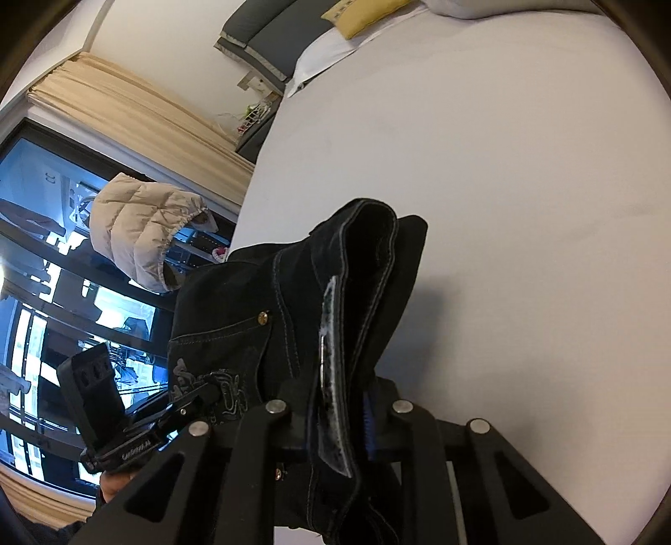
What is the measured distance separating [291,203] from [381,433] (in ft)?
1.471

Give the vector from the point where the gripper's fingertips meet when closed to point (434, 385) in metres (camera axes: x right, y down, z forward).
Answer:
(0.077, 0.041, 0.058)

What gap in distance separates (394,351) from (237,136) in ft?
6.845

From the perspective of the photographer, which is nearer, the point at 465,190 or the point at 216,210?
the point at 465,190

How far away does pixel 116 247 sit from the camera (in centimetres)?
89.5

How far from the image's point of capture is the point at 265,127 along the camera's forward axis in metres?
1.440

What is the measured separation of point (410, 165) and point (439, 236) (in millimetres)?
119

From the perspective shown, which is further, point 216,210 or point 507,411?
point 216,210

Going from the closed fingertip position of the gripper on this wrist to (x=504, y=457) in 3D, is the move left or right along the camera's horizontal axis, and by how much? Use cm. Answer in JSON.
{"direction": "right", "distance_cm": 4.8}

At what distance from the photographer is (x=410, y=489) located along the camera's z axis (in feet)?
0.154

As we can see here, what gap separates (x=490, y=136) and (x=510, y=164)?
0.054 metres

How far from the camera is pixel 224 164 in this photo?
1560mm

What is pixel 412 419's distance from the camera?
73 mm

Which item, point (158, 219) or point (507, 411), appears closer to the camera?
point (507, 411)

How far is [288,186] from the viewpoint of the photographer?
505mm

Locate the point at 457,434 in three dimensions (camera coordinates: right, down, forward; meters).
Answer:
(0.039, 0.047, 0.068)

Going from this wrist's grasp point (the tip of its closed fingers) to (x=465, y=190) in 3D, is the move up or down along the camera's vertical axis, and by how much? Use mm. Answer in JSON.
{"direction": "up", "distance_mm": 136}

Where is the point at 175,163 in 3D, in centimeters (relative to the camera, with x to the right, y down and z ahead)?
(-102.4, -79.4, 126.5)

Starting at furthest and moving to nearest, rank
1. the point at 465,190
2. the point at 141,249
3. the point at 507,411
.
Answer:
the point at 141,249
the point at 465,190
the point at 507,411

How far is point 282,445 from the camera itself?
0.066 m

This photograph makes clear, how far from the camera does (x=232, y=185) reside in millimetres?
1610

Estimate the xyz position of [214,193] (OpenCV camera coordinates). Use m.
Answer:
(-0.806, -0.625, 1.486)

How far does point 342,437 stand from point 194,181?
1746 millimetres

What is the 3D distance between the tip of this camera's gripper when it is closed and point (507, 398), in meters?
0.131

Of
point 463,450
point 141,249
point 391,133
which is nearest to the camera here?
point 463,450

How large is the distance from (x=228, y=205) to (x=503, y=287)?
1755mm

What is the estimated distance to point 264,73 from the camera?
118.9 cm
